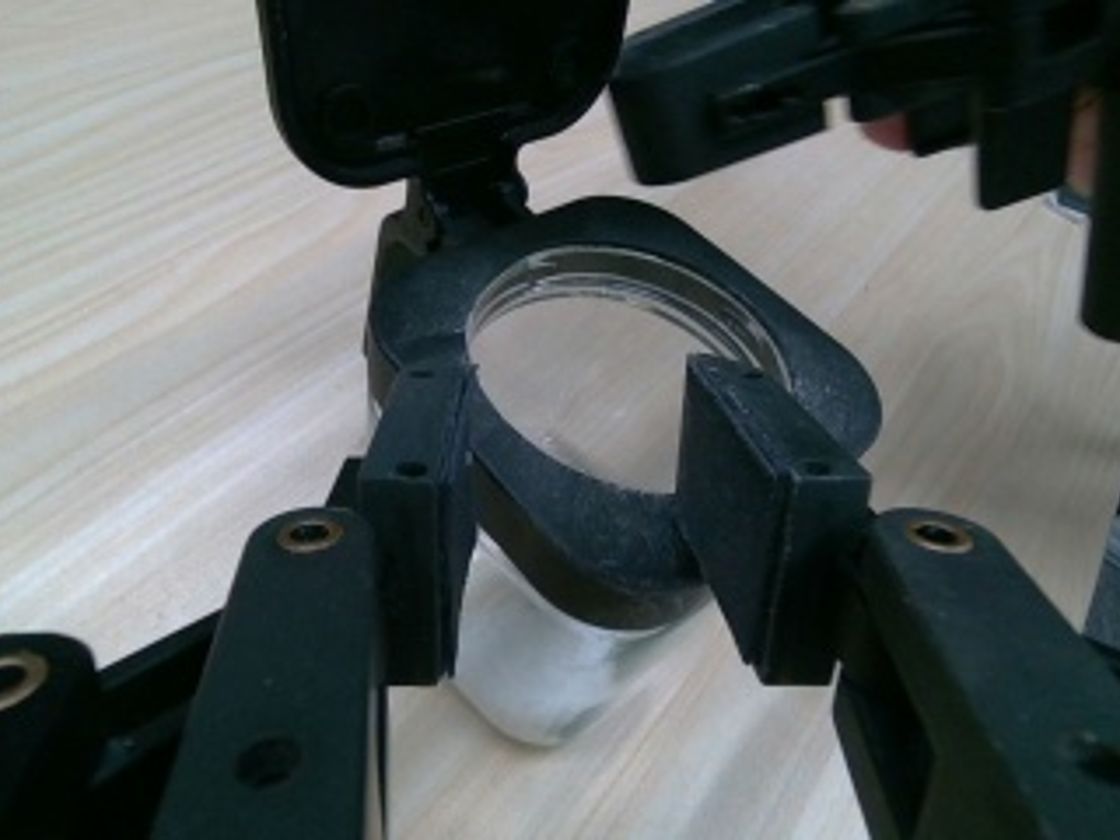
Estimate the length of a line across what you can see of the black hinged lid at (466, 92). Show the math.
True size ≈ 5.9 cm
Opposite edges: (271, 92), (596, 92)
Size in the image = 596 − 271 = 325 px
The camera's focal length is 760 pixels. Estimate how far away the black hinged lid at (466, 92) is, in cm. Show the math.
Distance from the camera = focal length × true size / size in the image = 760 × 5.9 / 325 = 13.8 cm
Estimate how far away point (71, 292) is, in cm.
22.3
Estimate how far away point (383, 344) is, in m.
0.113
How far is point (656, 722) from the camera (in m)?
0.176
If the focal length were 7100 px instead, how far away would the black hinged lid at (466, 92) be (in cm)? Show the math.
Distance from the camera = focal length × true size / size in the image = 7100 × 5.9 / 325 = 128.9 cm
